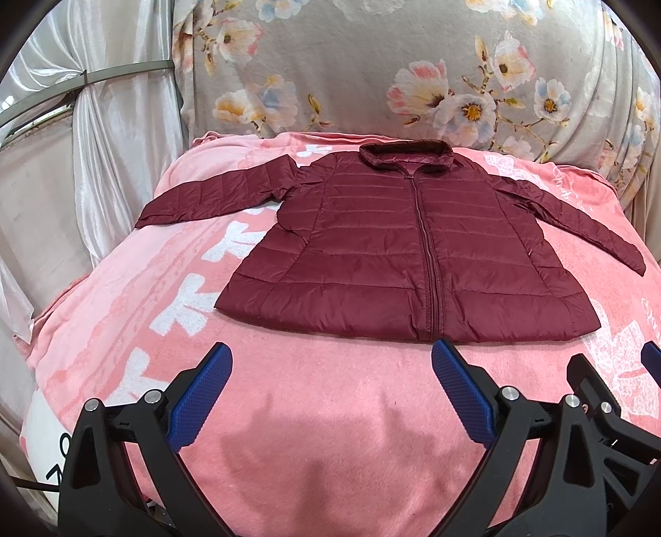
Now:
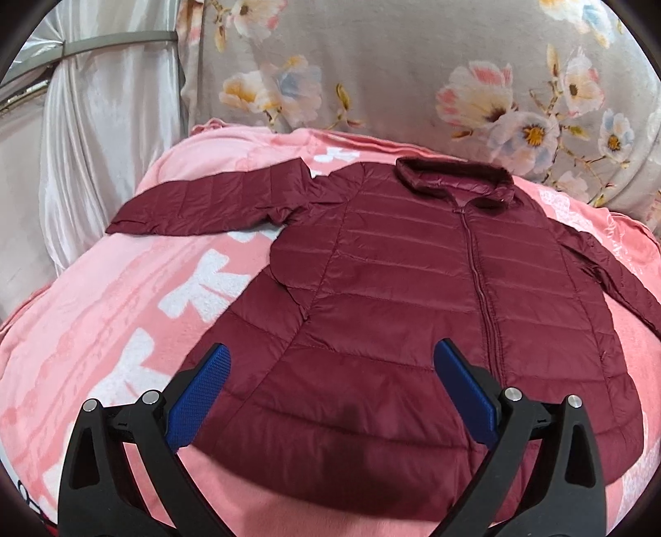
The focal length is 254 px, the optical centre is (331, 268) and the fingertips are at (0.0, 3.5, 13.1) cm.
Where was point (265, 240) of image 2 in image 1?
[271, 211]
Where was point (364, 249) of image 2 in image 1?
[340, 206]
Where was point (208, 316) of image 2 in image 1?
[241, 255]
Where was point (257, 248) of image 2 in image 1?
[267, 215]
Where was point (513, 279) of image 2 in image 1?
[450, 213]
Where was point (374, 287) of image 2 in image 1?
[348, 223]
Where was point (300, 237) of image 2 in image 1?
[296, 204]
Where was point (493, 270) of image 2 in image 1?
[435, 211]
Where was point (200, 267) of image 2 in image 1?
[228, 232]
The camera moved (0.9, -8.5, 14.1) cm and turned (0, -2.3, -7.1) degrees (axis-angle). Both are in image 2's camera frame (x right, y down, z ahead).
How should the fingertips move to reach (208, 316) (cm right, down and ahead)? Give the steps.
In image 1: (241, 255)
Lens distortion: too large to triangulate
Estimated depth ~ 23.7 cm
Right of the camera ~ -12.7 cm
Down from the camera ~ 4.9 cm
Offset = (right, down, depth) - fingertips = (-12.7, 4.9, 23.7) - (0.0, 3.5, 13.1) = (-12.7, 1.4, 10.6) cm
Between the fingers? no
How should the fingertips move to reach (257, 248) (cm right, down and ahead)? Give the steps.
In image 1: (267, 215)
Lens distortion: too large to triangulate
Estimated depth ~ 32.6 cm
Right of the camera ~ -9.8 cm
Down from the camera ~ -2.6 cm
Offset = (right, down, depth) - fingertips = (-9.8, -2.6, 32.6) - (0.0, 3.5, 13.1) = (-9.8, -6.1, 19.5) cm
Between the fingers? no
